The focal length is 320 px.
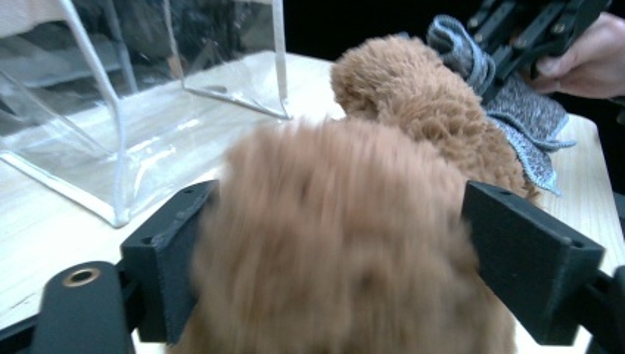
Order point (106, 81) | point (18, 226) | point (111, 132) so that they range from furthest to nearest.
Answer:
point (111, 132) > point (18, 226) > point (106, 81)

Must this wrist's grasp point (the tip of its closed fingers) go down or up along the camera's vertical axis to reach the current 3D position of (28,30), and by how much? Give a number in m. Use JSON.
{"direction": "up", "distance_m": 0.101}

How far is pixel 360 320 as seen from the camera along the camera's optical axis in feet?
0.255

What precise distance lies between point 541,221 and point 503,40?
0.228 meters

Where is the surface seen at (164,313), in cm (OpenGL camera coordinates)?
(-3.0, -2.8, -6.5)

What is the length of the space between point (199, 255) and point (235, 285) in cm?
1.1

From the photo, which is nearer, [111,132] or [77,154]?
[77,154]

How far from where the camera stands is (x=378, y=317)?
0.078 metres

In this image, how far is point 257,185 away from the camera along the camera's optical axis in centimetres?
8.3

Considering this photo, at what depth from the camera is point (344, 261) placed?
0.078m

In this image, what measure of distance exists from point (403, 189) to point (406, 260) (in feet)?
0.060

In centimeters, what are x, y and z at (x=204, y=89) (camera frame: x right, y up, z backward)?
(-16.4, 13.4, -48.4)

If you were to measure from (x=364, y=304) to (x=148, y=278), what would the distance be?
0.049 m

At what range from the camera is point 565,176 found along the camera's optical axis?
34.1cm

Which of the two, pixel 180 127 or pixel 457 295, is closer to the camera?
pixel 457 295

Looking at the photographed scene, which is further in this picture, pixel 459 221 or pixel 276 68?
pixel 276 68

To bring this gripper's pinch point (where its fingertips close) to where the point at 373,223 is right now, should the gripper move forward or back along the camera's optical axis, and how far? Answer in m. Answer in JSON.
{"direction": "back", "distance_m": 0.033}

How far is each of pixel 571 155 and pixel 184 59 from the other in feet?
1.693

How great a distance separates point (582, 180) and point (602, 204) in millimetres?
39

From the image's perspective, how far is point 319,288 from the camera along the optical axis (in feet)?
0.253

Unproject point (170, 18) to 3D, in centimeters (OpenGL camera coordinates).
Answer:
(-19.3, 21.6, -43.1)

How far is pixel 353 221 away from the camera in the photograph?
8.0cm

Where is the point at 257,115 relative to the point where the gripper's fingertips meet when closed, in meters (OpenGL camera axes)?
(-0.083, 0.090, -0.314)

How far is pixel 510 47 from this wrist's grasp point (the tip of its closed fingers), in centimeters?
18.2

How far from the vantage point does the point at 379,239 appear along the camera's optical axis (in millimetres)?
80

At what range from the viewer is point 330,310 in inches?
3.04

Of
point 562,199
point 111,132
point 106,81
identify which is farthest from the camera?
point 111,132
